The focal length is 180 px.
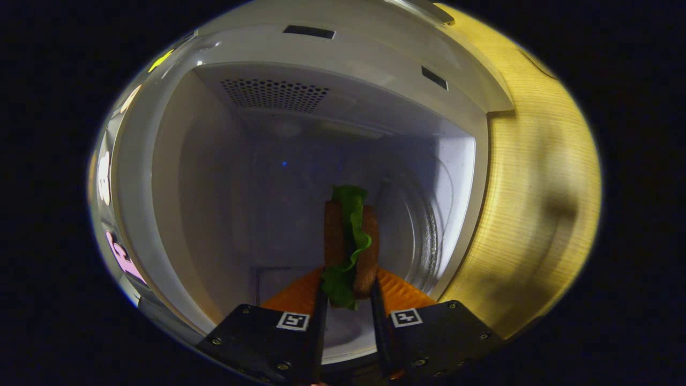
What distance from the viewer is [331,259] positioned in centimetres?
10.7

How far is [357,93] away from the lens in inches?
2.70

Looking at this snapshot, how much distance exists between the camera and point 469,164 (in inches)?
3.88

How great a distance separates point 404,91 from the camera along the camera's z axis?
0.06 meters

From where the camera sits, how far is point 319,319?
6.7 cm

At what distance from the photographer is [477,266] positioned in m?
0.12

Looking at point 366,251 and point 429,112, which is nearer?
point 429,112

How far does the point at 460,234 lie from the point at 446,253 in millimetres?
21

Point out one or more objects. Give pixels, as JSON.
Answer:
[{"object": "round glass plate", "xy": [429, 225]}, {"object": "wooden table", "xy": [536, 214]}]

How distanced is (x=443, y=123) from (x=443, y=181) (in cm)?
5.6

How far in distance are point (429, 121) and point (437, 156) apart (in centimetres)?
4.6

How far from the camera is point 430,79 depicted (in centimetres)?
6.3

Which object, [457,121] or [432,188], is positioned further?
[432,188]

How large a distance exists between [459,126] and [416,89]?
4.1 cm

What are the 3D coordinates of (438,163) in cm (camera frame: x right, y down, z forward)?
(7.8, -3.1, 12.2)

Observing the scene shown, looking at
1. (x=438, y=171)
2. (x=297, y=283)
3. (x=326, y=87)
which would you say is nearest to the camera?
(x=326, y=87)

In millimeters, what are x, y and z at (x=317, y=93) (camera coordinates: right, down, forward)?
(-14, -61, 73)

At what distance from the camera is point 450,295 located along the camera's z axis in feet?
0.44
